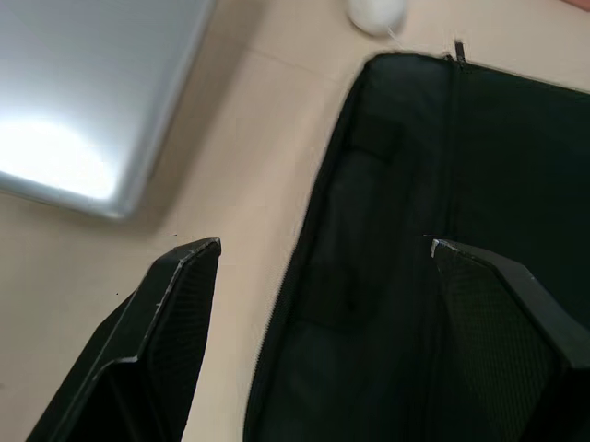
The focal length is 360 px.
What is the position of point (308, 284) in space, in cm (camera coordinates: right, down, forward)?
(0.9, 4.3, 23.2)

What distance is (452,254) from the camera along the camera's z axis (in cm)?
9.5

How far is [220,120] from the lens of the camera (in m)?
0.307

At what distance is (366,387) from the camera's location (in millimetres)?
205

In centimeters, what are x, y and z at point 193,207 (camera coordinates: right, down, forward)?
(-7.2, -0.8, 25.9)

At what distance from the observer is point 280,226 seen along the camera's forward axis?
10.11 inches

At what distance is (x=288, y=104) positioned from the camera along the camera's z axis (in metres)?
0.320

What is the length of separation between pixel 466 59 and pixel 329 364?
328 mm

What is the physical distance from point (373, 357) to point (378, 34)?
32.2 centimetres

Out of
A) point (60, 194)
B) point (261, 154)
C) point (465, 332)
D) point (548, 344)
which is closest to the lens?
point (548, 344)

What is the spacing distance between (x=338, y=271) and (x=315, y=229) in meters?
0.033

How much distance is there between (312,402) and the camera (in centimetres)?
20.0

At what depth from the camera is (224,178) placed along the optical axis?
0.276 m

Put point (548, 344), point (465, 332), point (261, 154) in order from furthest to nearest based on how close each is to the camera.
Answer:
point (261, 154) > point (465, 332) > point (548, 344)

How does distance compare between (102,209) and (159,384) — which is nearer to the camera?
(159,384)

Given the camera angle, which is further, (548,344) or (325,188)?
(325,188)

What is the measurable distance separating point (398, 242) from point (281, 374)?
0.377 ft

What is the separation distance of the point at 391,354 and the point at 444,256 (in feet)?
0.442

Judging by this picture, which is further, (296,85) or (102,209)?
(296,85)

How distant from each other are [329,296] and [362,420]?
0.071 metres

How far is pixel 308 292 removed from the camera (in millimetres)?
229

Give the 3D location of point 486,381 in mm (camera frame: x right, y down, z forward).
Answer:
(40, 34, 75)

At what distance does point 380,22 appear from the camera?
37.0 cm
